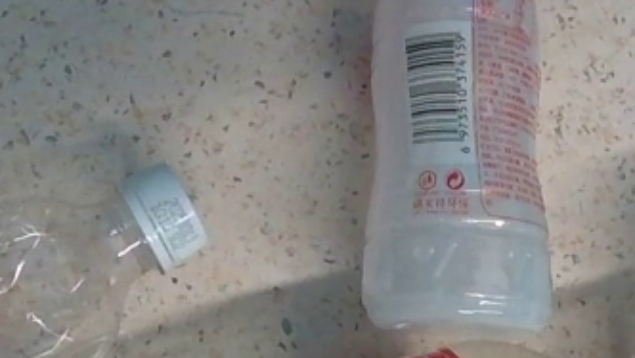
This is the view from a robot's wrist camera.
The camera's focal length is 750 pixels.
Should a claim that the white red-capped bottle at <456, 249> takes up less space than the white cap at <153, 192> be corrected?
Answer: yes
Measuring each object's horizontal distance from the right edge of the image, which is closer, the white cap at <153, 192> or the white red-capped bottle at <456, 249>?
Answer: the white red-capped bottle
If a short strip of tape had to go all the way around its width, which is it less likely to reach around, the white red-capped bottle at <456, 249> or the white cap at <153, 192>?
Answer: the white red-capped bottle
Suppose someone rolled the white red-capped bottle at <456, 249> directly at the white cap at <153, 192>. Would it head toward the left or right of the photo?
Answer: left
